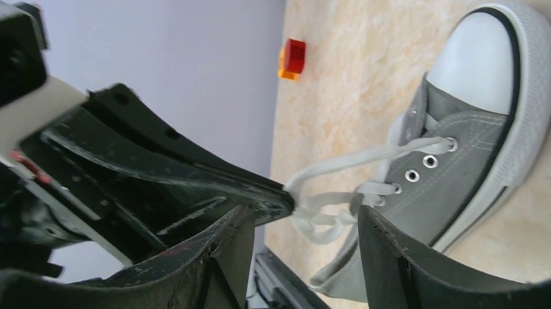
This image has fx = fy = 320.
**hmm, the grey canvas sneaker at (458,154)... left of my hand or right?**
right

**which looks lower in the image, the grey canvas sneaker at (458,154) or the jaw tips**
the jaw tips

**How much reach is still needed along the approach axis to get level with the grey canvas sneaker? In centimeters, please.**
4.9

